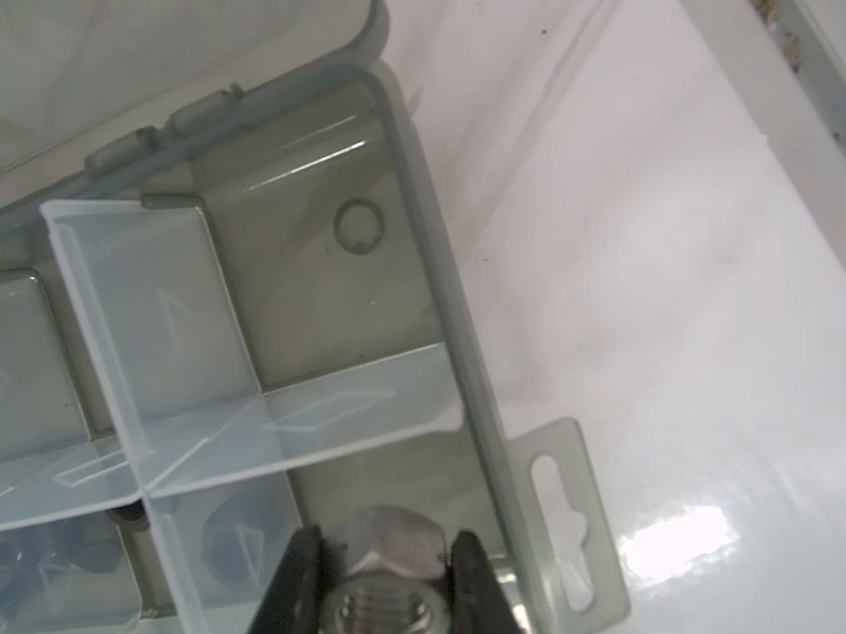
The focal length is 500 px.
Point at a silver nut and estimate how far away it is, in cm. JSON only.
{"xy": [385, 604], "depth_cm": 8.4}
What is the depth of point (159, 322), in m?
0.129
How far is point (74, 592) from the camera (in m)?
0.163
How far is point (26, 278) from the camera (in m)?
0.175
